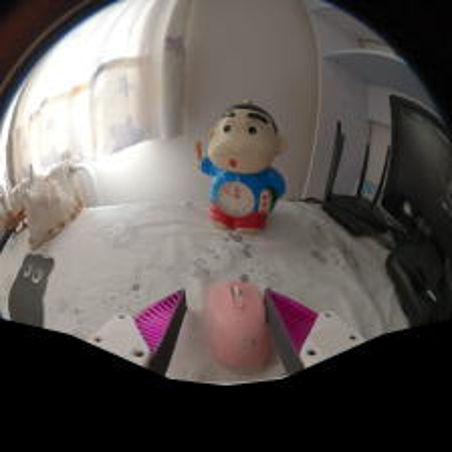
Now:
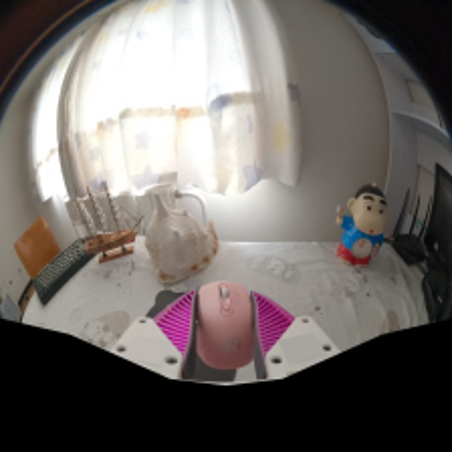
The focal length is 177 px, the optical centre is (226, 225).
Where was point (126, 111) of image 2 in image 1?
[44, 101]
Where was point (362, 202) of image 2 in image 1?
[220, 125]
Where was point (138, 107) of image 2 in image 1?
[53, 95]
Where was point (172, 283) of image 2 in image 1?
[35, 247]
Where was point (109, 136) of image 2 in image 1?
[34, 125]
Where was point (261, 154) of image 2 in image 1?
[140, 113]
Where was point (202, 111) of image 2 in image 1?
[88, 85]
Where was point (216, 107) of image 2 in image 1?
[94, 77]
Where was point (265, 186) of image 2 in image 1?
[148, 148]
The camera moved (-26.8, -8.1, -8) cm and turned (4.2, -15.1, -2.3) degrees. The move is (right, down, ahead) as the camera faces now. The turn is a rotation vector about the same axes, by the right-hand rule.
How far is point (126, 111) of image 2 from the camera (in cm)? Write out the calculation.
Same point in image 1: (44, 101)
Lens distortion: too large to triangulate
Estimated depth ≈ 48.7 cm
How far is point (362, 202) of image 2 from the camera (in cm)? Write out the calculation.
Same point in image 1: (220, 125)
Lens distortion: too large to triangulate
Estimated depth ≈ 32.9 cm
